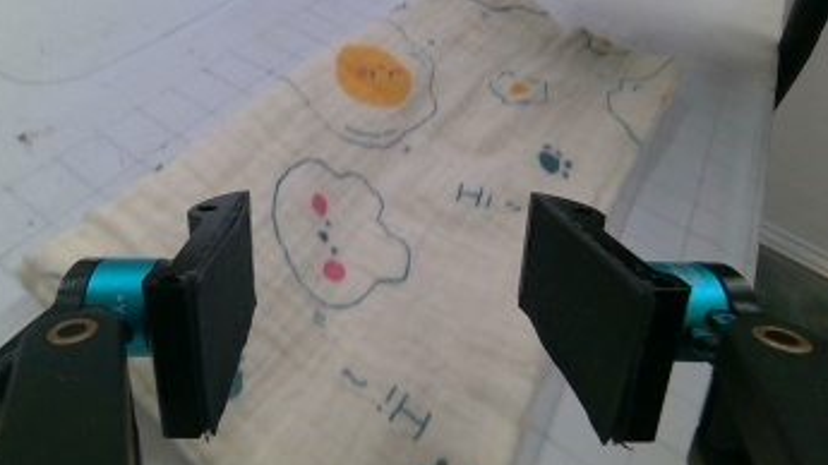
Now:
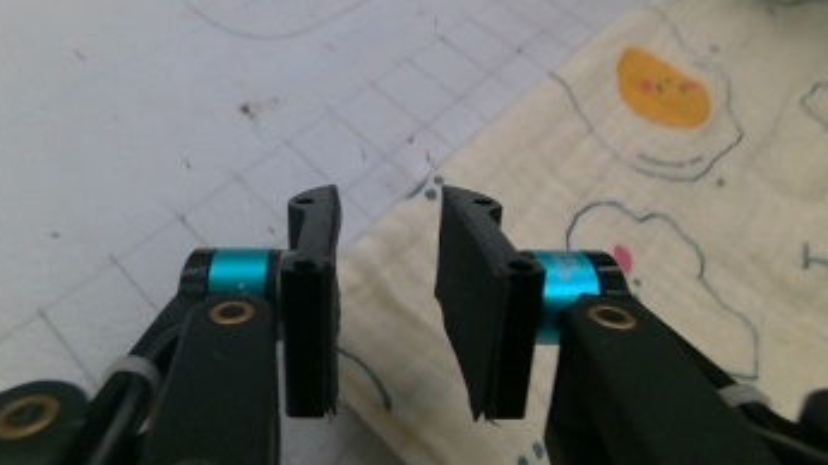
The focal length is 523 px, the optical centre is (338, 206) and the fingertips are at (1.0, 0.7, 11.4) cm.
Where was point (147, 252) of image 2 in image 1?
out of view
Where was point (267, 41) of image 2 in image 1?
[50, 85]
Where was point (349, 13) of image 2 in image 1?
[127, 57]
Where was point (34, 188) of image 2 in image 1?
out of view
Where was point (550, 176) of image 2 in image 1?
[269, 139]
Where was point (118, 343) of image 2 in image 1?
out of view
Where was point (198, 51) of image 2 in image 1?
out of view
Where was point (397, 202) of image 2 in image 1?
[136, 180]
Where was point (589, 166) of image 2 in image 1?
[303, 131]
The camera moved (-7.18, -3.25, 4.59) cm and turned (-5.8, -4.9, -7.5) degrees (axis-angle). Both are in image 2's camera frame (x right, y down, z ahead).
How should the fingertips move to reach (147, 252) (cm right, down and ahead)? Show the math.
In image 1: out of view, so can't triangulate
Estimated depth ≈ 13.3 cm
Right of the camera = (x - centre x) · depth / focal length = (147 - 338) · 13.3 / 523 = -4.9 cm
Down from the camera = (y - centre y) · depth / focal length = (252 - 206) · 13.3 / 523 = 1.2 cm
From the fingertips = (right, down, depth) - fingertips = (-4.9, 1.2, 13.3) - (1.0, 0.7, 11.4) = (-5.9, 0.5, 1.9) cm
If I closed now, would that point be between the fingertips? no
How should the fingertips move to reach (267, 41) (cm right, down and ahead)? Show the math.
In image 1: (50, 85)
Lens distortion: small
Corrected for the turn = (50, 85) rotated by (5.8, 4.9, 7.5) degrees = (119, 0)
Shift in x = 119 - 267 = -148 px
Pixels from centre = 119 - 338 = -219 px
Depth = (focal length · move right - pixels from centre · move ahead) / shift = (523 · (-7.18) - (-219) · 4.59) / (-148) = (-3755.14 - (-1005.21)) / (-148) = -2749.93 / (-148) = 18.6 cm
Right of the camera = (x - centre x) · depth / focal length = (267 - 338) · 18.6 / 523 = -2.5 cm
Down from the camera = (y - centre y) · depth / focal length = (41 - 206) · 18.6 / 523 = -5.9 cm
From the fingertips = (right, down, depth) - fingertips = (-2.5, -5.9, 18.6) - (1.0, 0.7, 11.4) = (-3.5, -6.6, 7.2) cm
If I closed now, would that point be between the fingertips? no
